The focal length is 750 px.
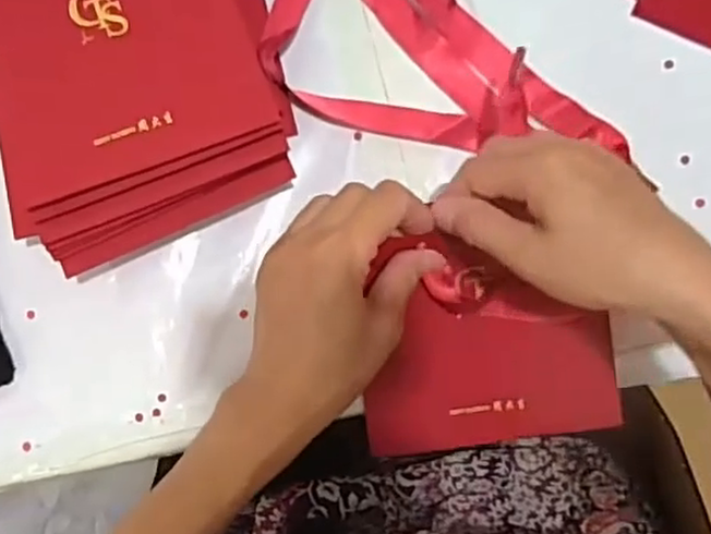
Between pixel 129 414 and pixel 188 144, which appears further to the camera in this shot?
pixel 129 414

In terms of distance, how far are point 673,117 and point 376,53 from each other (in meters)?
0.17

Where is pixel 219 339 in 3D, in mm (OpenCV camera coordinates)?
(-84, 45, 452)

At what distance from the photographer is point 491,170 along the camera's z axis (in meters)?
0.38

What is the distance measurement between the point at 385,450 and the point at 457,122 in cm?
19.5

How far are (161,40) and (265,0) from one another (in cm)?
9.4

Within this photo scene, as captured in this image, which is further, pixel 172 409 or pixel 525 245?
pixel 172 409

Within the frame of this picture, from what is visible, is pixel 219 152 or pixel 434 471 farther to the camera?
pixel 434 471

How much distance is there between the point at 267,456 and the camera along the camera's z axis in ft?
1.10

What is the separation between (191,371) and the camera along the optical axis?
44.3 cm

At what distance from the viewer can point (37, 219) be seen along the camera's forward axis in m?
0.38

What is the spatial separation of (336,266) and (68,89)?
170 mm

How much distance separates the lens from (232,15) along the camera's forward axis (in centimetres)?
38.7

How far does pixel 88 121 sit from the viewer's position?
1.219 feet

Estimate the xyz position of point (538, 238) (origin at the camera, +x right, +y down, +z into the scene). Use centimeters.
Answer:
(8.1, -1.3, 35.1)

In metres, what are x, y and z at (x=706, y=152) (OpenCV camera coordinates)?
(0.198, -0.065, 0.458)

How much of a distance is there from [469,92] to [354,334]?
183mm

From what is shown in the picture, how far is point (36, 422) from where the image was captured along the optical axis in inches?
17.01

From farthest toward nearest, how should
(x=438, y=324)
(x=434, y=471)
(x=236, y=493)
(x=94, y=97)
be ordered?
(x=434, y=471)
(x=438, y=324)
(x=94, y=97)
(x=236, y=493)

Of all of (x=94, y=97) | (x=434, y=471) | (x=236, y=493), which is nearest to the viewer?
(x=236, y=493)

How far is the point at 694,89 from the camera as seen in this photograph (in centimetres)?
45.6

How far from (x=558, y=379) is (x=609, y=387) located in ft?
0.09

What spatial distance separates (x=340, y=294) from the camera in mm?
335
